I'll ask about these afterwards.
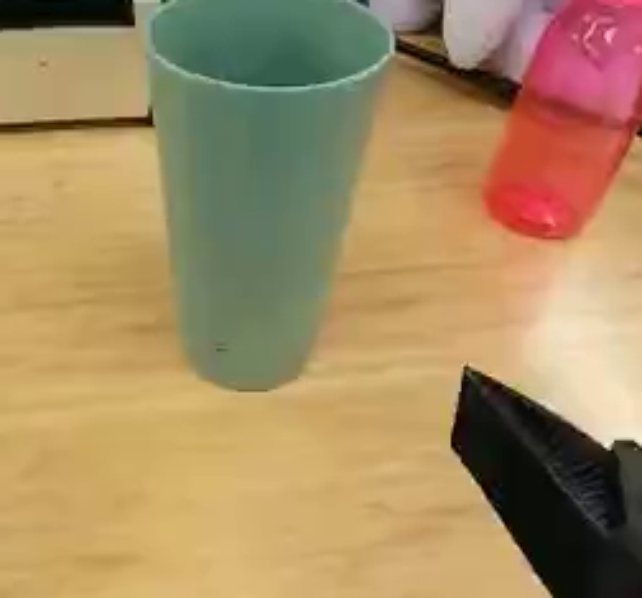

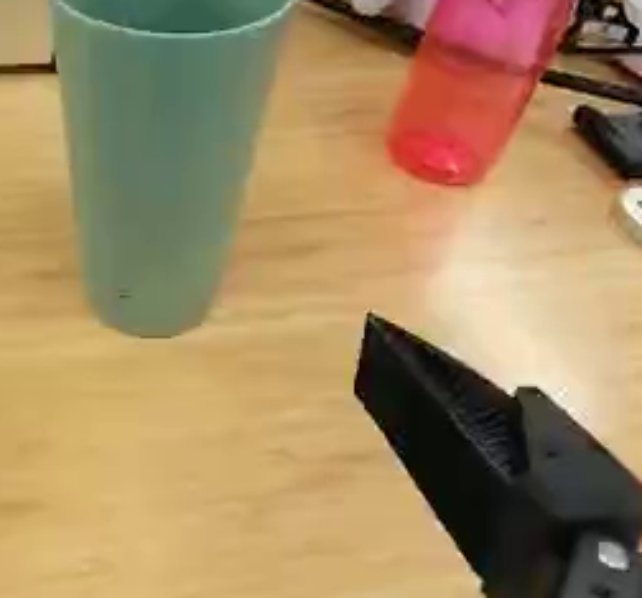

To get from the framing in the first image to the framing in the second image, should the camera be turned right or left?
right
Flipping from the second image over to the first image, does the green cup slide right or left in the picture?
right
